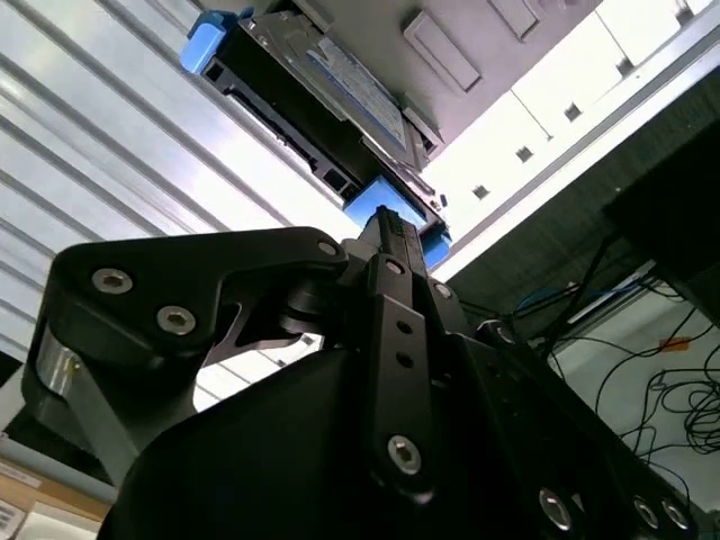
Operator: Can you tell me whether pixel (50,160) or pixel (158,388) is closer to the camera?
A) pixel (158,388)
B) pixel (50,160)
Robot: A
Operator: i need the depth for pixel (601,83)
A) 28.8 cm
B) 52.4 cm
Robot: A
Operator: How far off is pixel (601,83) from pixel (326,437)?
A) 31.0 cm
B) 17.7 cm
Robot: A
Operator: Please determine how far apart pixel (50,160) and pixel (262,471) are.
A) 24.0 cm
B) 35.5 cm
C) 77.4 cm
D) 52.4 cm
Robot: B
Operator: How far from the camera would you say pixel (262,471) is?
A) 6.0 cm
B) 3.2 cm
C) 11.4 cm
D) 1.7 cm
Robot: A
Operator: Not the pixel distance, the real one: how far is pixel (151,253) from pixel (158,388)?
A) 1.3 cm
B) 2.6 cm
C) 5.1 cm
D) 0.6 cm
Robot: B
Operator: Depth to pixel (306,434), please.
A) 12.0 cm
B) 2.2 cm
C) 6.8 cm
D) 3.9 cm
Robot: C
